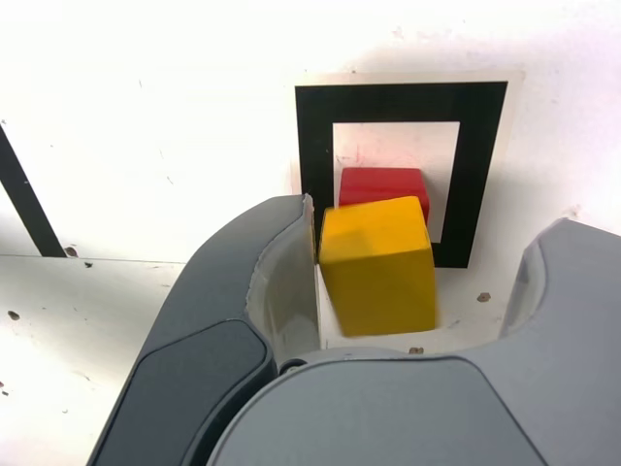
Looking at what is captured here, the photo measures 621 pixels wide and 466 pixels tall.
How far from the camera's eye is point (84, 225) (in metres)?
0.245

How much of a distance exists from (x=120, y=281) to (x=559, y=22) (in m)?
0.289

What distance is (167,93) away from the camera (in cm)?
19.1

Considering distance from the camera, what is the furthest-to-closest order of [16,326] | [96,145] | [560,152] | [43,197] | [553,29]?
1. [16,326]
2. [43,197]
3. [96,145]
4. [560,152]
5. [553,29]

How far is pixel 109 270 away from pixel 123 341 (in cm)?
7.5

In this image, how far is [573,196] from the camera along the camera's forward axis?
0.193 metres

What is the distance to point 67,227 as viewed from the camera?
248 millimetres

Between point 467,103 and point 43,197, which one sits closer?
point 467,103

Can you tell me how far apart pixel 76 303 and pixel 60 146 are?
0.430 feet

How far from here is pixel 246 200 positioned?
8.63 inches

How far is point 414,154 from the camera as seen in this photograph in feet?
0.632

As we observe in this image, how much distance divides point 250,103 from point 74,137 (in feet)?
0.348

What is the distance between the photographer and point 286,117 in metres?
0.191

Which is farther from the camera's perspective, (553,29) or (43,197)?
(43,197)

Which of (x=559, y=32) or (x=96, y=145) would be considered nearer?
(x=559, y=32)

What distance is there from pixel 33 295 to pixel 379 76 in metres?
0.296

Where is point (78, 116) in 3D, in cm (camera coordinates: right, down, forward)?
(-12.5, -6.4, 20.4)

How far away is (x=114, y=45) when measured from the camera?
0.597 feet

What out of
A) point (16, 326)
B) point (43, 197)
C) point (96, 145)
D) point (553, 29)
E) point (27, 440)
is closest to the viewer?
point (553, 29)

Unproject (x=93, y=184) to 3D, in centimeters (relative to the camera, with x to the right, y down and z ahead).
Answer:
(-12.9, -2.9, 22.7)

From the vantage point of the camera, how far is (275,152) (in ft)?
0.661

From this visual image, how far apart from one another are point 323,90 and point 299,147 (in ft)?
0.102

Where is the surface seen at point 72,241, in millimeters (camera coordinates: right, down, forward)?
(-159, 5, 253)
